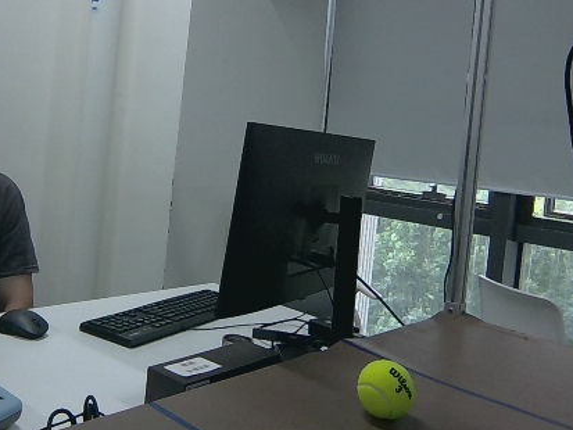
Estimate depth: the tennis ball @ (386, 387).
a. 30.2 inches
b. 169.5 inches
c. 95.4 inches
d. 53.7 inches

a

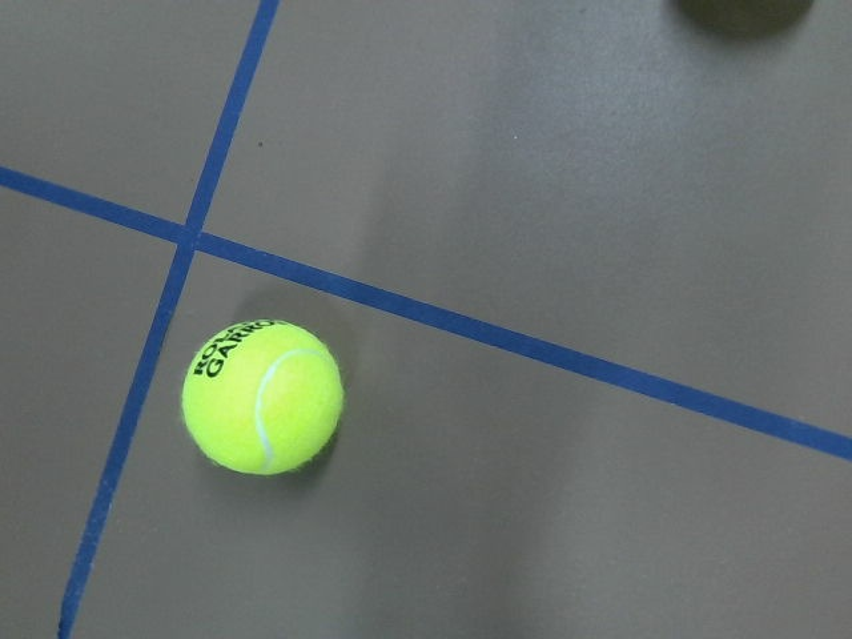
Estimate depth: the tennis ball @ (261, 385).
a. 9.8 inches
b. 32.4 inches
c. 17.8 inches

a

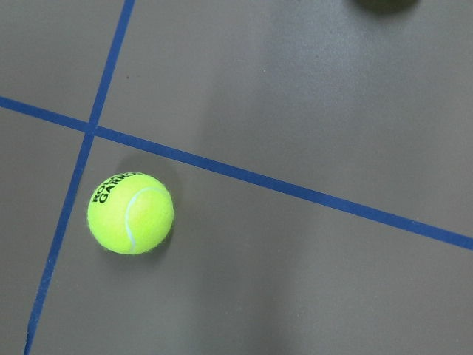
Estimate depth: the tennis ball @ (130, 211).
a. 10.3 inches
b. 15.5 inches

a

